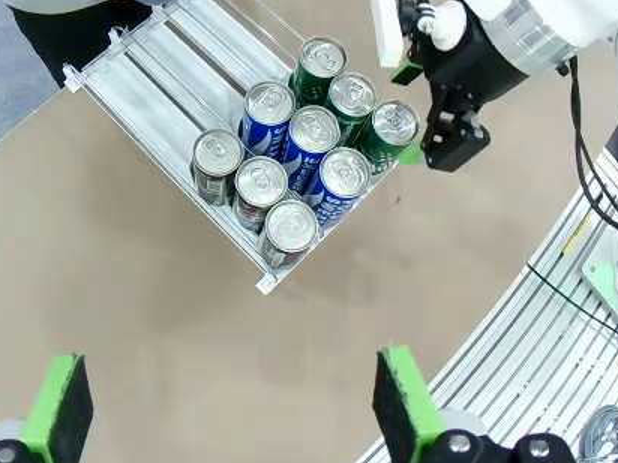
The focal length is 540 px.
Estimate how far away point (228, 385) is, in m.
0.59
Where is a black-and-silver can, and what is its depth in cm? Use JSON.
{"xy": [219, 150], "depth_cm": 53.9}
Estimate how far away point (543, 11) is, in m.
0.31
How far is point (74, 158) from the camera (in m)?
0.66
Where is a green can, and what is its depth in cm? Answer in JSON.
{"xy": [392, 128], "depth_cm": 53.3}
